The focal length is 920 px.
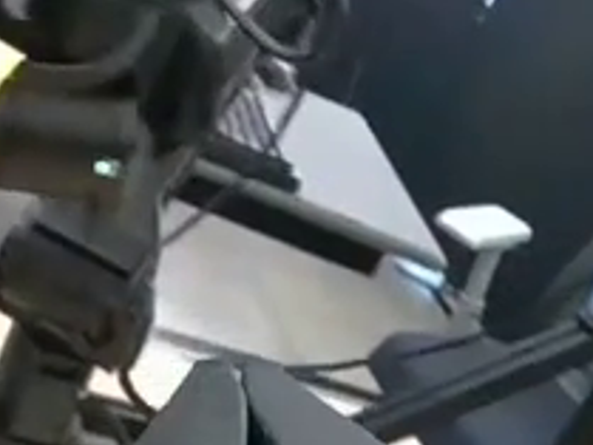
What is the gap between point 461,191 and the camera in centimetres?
316.1

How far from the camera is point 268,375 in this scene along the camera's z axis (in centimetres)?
10.1

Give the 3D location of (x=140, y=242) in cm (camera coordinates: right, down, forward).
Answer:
(-8.3, 1.0, 47.7)

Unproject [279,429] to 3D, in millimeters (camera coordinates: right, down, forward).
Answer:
(-2, 19, 84)

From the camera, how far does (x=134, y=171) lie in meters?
0.341

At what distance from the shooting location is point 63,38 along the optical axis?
0.305 metres

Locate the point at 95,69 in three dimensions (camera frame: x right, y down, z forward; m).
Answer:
(-0.070, -0.053, 0.313)

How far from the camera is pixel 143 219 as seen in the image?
1.552 ft

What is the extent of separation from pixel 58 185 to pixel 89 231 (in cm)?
14.2

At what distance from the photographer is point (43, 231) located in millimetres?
471

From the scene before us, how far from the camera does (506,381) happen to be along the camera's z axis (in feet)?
1.919

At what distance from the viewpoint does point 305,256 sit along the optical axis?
3.344 ft

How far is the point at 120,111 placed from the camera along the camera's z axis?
329 millimetres
